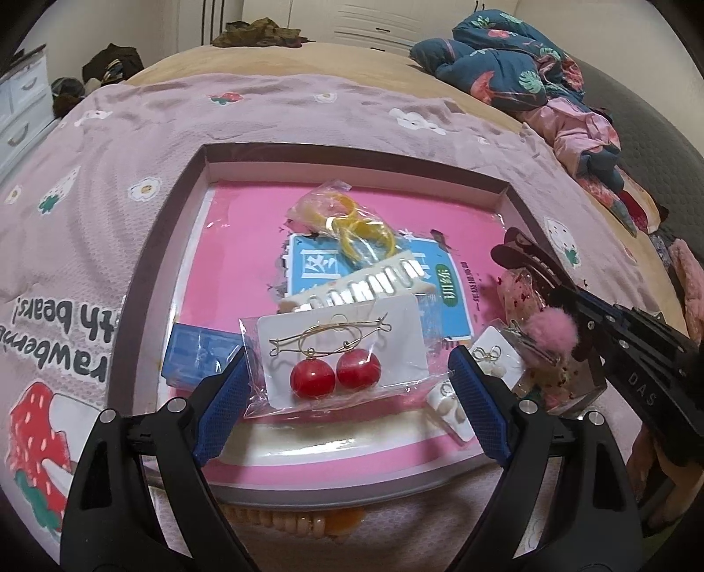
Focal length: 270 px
* **the surface at (x=190, y=218) distance from lens:** 17.1 cm
* **further back: the surface at (x=463, y=284) or the surface at (x=176, y=100):** the surface at (x=176, y=100)
* **point-to-point distance the surface at (x=376, y=163)–the surface at (x=463, y=284):** 12.4 cm
* **greater camera distance (the surface at (x=326, y=142), the surface at (x=407, y=262)):** the surface at (x=326, y=142)
* **measured depth of the surface at (x=376, y=163):** 21.9 cm
* **distance the surface at (x=407, y=262) to the surface at (x=176, y=100):** 41.8 cm
* **estimated depth of the surface at (x=520, y=348):** 14.4 cm
